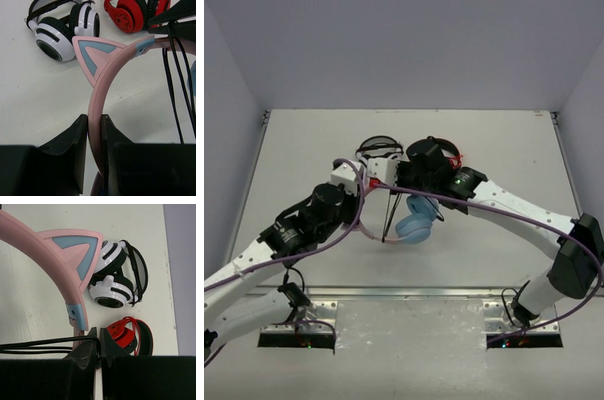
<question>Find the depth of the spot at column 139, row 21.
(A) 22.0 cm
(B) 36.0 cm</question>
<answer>B</answer>
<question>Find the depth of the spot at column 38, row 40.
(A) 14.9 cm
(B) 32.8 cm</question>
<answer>B</answer>
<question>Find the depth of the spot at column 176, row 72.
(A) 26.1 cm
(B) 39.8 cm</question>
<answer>B</answer>
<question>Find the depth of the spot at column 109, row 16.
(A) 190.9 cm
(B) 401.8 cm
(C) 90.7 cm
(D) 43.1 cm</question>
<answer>D</answer>
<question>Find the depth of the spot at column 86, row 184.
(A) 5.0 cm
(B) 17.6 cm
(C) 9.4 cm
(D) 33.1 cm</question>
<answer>D</answer>
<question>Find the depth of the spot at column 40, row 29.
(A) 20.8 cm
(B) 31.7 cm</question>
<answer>B</answer>
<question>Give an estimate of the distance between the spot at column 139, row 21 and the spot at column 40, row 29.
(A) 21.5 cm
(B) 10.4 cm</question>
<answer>A</answer>
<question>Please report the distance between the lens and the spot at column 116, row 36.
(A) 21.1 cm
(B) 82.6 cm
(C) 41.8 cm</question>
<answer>C</answer>
